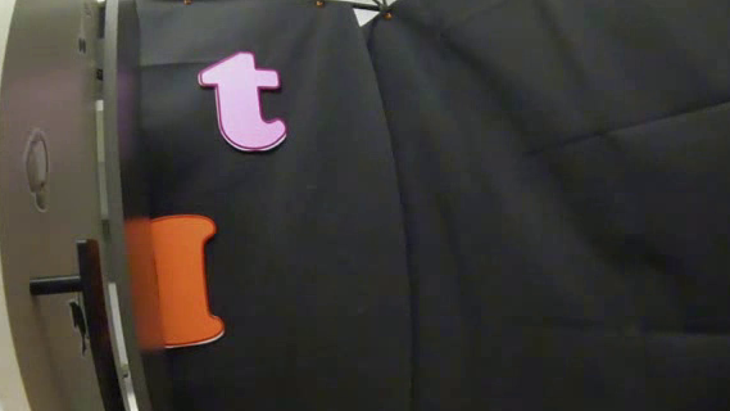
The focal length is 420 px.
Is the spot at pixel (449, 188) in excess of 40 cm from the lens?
Yes.
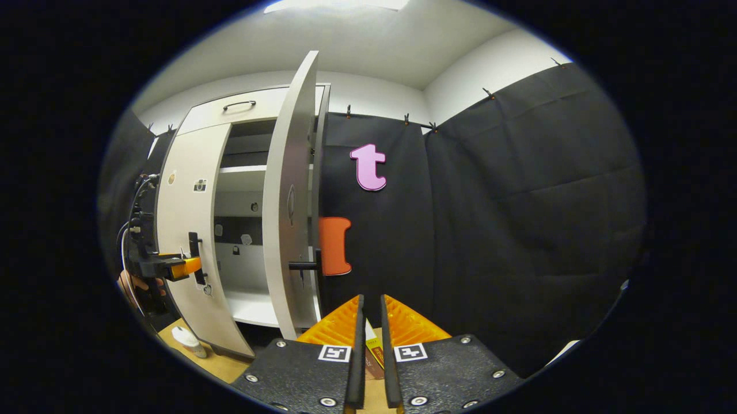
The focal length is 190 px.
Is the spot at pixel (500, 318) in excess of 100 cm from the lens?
No.
